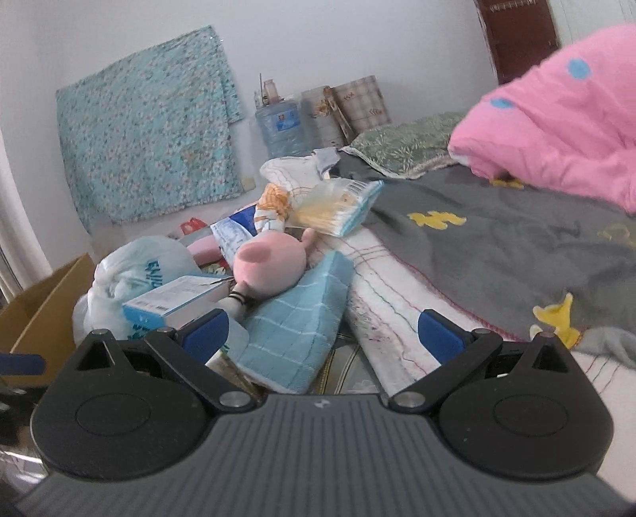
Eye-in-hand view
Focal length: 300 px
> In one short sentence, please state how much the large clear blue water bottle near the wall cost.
The price of the bottle cannot be determined from the photo.
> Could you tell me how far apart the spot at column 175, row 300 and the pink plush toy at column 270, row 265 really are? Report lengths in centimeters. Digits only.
11.5
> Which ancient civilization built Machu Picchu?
The Inca civilization
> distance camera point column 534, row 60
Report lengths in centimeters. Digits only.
154.2
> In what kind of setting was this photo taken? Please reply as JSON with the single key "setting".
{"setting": "bedroom"}
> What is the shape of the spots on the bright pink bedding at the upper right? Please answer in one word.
Round
